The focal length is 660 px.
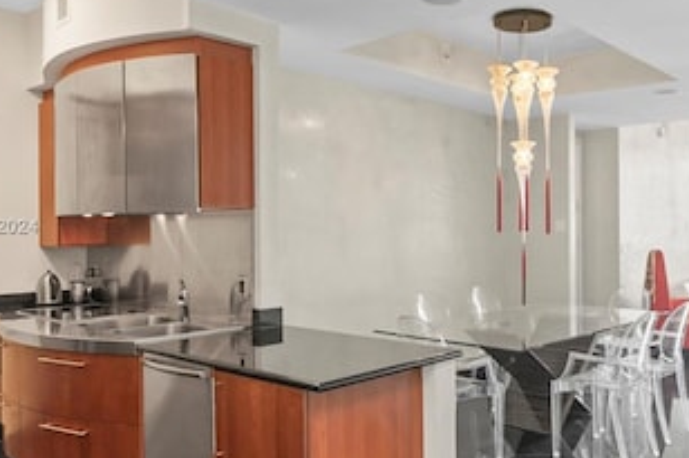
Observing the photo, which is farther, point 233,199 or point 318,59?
point 318,59

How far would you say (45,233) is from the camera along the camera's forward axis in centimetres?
494

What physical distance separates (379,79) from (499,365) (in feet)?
7.90

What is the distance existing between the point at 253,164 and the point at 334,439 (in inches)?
69.8

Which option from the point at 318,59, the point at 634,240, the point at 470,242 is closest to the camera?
the point at 318,59

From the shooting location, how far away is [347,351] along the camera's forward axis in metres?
2.97

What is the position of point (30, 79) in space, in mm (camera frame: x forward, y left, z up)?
(4988, 2072, 1020)

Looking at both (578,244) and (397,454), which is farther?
(578,244)

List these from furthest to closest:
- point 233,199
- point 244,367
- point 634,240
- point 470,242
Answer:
point 634,240 → point 470,242 → point 233,199 → point 244,367

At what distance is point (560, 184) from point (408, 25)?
138 inches

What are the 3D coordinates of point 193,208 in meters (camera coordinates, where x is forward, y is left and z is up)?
(3.61, 0.74, 0.10)

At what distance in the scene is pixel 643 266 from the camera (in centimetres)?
785

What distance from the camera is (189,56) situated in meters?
3.65

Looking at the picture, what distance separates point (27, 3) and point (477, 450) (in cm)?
410

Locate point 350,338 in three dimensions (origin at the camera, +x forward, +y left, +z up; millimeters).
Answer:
(3315, -46, -539)

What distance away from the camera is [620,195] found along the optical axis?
7.50 metres

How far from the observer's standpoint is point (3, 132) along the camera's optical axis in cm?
491

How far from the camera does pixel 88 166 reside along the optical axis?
418cm

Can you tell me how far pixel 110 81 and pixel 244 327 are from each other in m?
1.55

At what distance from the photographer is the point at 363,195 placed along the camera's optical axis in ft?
18.0

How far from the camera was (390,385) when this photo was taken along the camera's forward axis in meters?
2.72

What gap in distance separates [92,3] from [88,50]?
0.99 ft

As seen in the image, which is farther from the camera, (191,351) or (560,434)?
(560,434)
